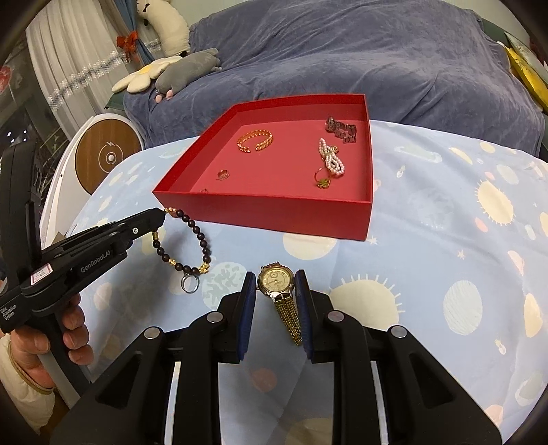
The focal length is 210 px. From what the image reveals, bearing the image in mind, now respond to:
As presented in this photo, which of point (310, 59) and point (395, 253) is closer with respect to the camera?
point (395, 253)

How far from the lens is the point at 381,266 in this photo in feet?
0.518

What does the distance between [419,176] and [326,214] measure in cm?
14.2

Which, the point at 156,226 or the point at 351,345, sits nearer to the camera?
the point at 351,345

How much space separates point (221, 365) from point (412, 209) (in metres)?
0.226

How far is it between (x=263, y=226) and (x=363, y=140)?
0.192m

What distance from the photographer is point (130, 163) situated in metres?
0.470

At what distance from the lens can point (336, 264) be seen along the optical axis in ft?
0.561

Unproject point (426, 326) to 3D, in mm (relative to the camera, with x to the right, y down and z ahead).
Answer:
(117, 79, 115)

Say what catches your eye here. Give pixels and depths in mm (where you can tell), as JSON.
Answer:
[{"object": "gold watch", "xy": [277, 278], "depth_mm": 124}, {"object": "dark bead bracelet", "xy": [192, 240]}, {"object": "red box", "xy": [274, 208], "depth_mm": 178}]

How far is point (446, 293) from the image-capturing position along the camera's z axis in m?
0.123

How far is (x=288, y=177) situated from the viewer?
0.254 meters

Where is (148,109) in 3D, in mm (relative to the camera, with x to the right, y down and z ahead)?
(-732, -657, 936)

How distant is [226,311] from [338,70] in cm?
81.2

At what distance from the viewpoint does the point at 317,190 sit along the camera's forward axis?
0.749 ft

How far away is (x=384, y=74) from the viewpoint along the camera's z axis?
20.59 inches

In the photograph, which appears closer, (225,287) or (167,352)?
(167,352)

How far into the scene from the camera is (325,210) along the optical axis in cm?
15.9
